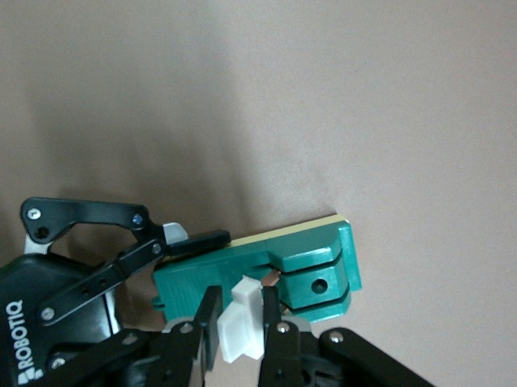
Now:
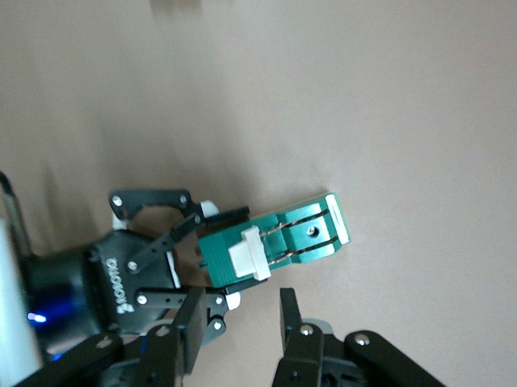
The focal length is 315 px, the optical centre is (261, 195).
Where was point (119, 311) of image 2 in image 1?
[21, 380]
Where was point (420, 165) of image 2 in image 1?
[454, 187]
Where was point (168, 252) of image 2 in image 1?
[107, 293]
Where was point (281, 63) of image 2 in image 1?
[288, 34]
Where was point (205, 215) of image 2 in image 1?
[168, 241]
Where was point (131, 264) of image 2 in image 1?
[45, 311]
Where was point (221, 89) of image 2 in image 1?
[204, 61]
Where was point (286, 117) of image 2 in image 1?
[289, 107]
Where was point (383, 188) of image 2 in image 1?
[406, 213]
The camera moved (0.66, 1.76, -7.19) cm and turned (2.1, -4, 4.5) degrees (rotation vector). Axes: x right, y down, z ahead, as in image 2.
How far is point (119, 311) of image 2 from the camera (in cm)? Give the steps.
Same point in image 1: (21, 380)
Lens distortion: small
Without the rotation = (21, 380) rotated by (-2.1, 4, -4.5) degrees = (64, 404)
Parallax in y = 404 - 311 = 93 px
Pixels from centre = 404 - 195 = 209 px
Depth = (focal length * move down - pixels from centre * move ahead) / parallax = (315 * 1.76 - 209 * (-7.19)) / 93 = (554.4 - (-1502.71)) / 93 = 2057.11 / 93 = 22.1 cm
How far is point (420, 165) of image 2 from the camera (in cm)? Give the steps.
Same point in image 1: (454, 187)
Lens distortion: small
Without the rotation = (454, 187) rotated by (-2.1, 4, -4.5) degrees = (485, 182)
Parallax in x = 485 - 420 = 65 px
Pixels from centre = 485 - 261 = 224 px
Depth = (focal length * move right - pixels from centre * move ahead) / parallax = (315 * 0.66 - 224 * (-7.19)) / 65 = (207.9 - (-1610.56)) / 65 = 1818.46 / 65 = 28.0 cm
